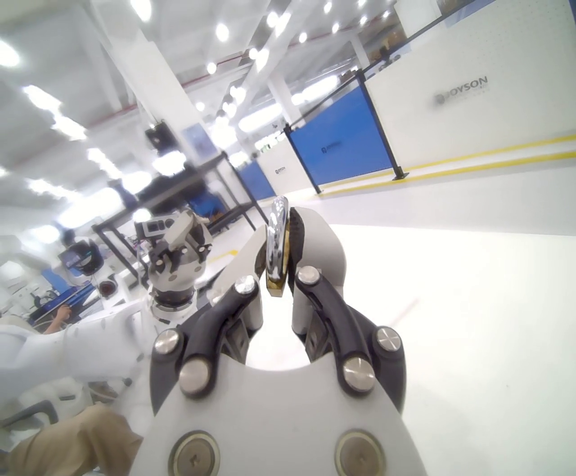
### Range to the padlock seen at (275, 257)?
0.4 ft

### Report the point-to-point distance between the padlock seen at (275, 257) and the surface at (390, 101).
8.0 ft

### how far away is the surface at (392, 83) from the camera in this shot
6.1 ft

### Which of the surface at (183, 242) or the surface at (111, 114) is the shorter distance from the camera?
the surface at (183, 242)

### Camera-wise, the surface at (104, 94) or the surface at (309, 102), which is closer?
the surface at (104, 94)

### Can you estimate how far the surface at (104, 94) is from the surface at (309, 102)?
13.2 ft

